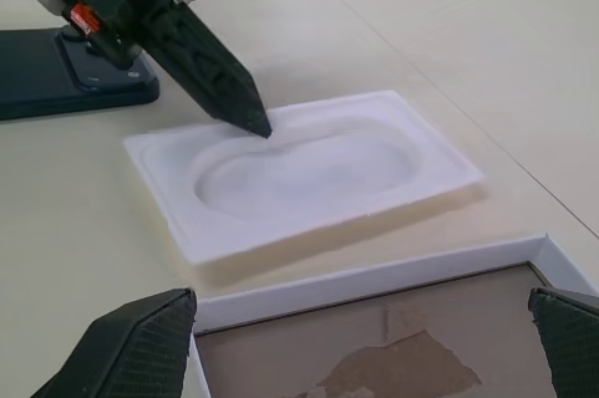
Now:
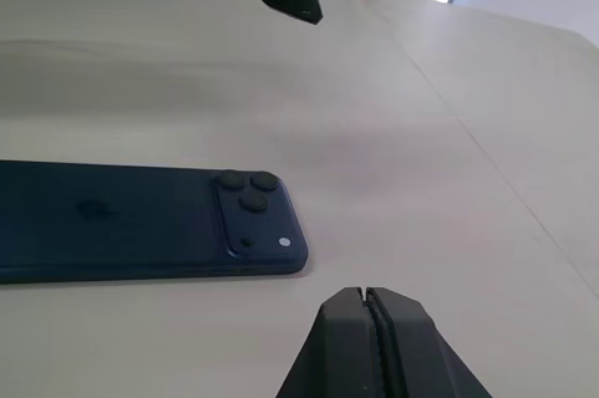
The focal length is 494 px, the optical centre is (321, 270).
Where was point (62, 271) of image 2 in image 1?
out of view
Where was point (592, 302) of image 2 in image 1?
[419, 93]
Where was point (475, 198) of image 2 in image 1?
[313, 31]
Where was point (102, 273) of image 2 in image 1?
out of view
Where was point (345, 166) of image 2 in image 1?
hidden
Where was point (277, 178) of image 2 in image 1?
hidden
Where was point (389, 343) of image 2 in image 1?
on the gripper
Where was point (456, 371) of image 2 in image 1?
on the gripper
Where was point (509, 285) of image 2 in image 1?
[343, 89]
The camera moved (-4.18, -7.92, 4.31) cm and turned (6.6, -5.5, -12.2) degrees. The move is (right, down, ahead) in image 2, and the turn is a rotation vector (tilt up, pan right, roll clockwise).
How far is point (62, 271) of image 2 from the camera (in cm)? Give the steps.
In image 1: out of view, so can't triangulate
Estimated depth ≈ 20.7 cm
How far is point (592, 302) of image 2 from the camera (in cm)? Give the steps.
In image 1: (419, 93)
Lens distortion: small
Without the rotation = (419, 93) rotated by (-6.6, 5.5, 12.2) degrees = (495, 180)
Disparity in y = 180 − 302 = -122 px
Pixels from centre = 180 − 270 = -90 px
Depth = (focal length × move down − pixels from centre × move ahead) ÷ disparity = (494 × (-7.92) − (-90) × 4.31) ÷ (-122) = (-3912.48 − (-387.9)) ÷ (-122) = -3524.58 ÷ (-122) = 28.9 cm
